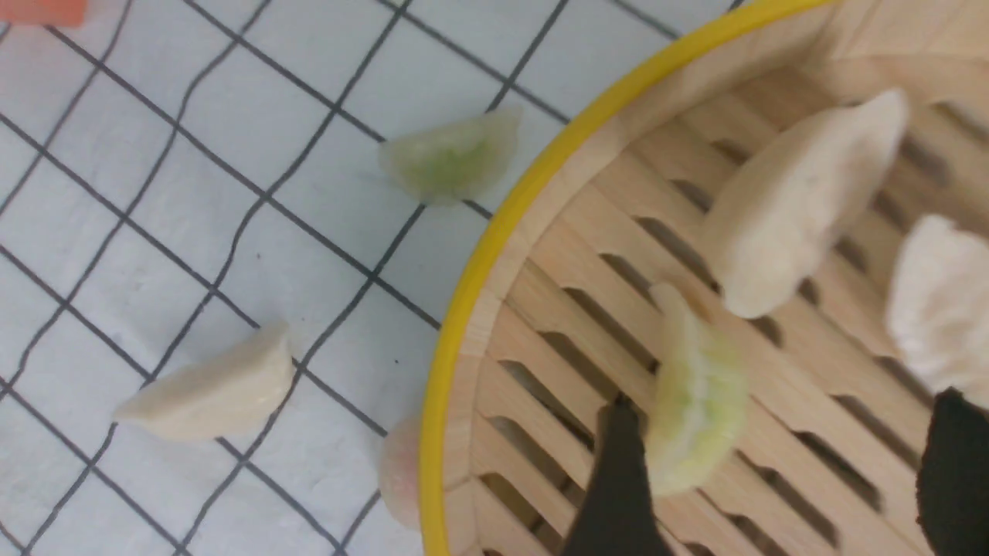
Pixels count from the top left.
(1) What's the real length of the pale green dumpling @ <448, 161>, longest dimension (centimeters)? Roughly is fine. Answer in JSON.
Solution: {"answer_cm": 4}
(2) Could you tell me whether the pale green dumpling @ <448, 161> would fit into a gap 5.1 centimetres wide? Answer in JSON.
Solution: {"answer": true}
